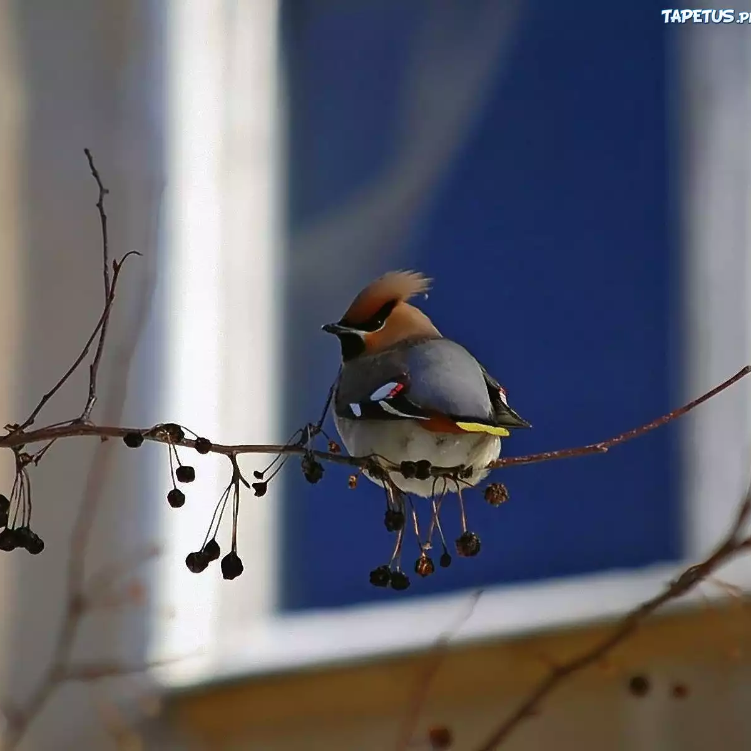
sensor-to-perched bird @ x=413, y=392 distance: 0.758 m
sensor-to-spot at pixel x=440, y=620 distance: 1.103 m
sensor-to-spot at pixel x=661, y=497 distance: 1.076 m
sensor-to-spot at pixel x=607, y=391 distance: 1.090 m
